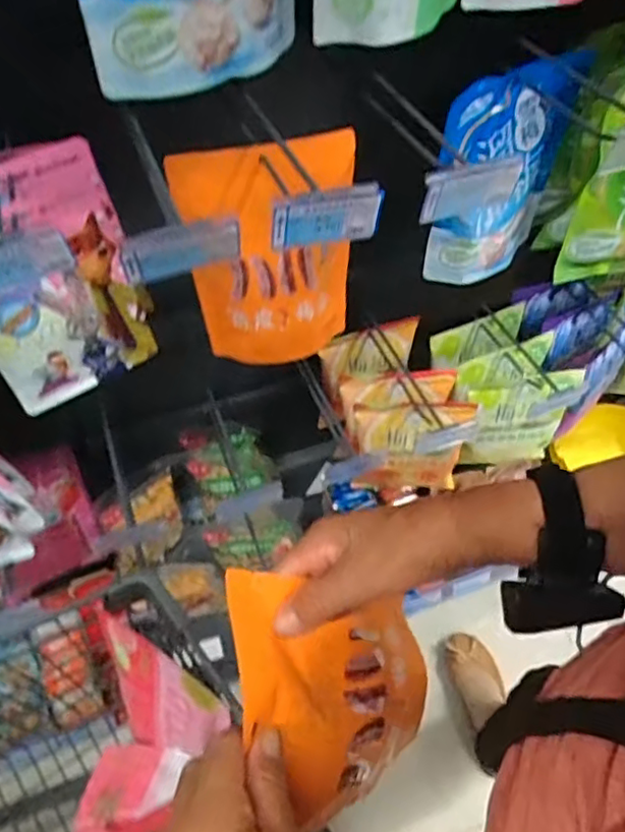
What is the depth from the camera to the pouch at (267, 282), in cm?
66.0
